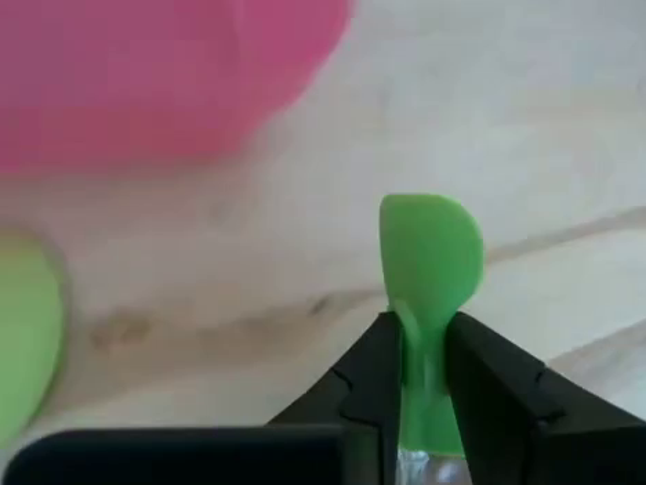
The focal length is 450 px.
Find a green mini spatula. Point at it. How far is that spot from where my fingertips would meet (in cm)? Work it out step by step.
Where the fingertips would meet: at (417, 327), depth ≈ 11.0 cm
Green mini spatula: at (429, 232), depth ≈ 10.2 cm
Forward = object depth - fingertip depth = 10.2 - 11.0 = -0.8 cm
Right of the fingertips ≈ 0.2 cm
Down from the fingertips ≈ -2.3 cm
Total distance = √(forward² + right² + down²) = √((-0.8)² + 0.2² + (-2.3)²) = 2.4 cm
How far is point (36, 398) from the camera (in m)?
0.12
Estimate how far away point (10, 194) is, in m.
0.12
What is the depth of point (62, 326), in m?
0.12
